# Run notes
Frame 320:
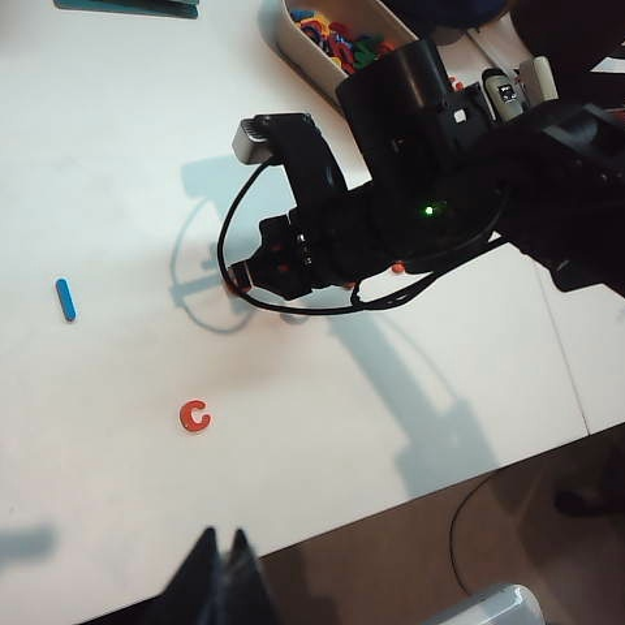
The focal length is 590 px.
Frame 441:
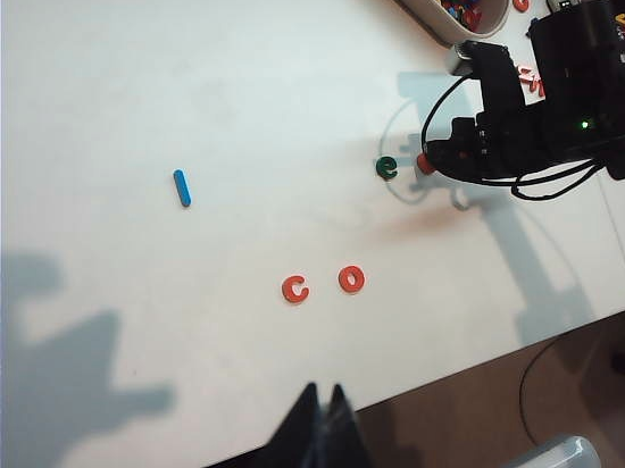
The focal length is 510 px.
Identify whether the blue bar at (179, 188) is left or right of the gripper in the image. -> left
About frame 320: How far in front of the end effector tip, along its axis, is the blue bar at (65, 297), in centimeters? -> 32.1 cm
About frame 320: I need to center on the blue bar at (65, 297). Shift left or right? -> left
